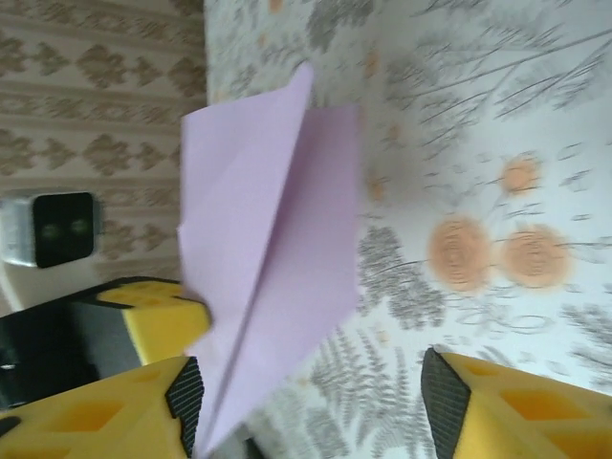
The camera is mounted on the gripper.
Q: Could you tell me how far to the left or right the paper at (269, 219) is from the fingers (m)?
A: 0.019 meters to the left
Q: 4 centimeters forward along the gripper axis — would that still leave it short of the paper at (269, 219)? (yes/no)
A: yes
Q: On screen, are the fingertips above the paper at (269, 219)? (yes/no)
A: no
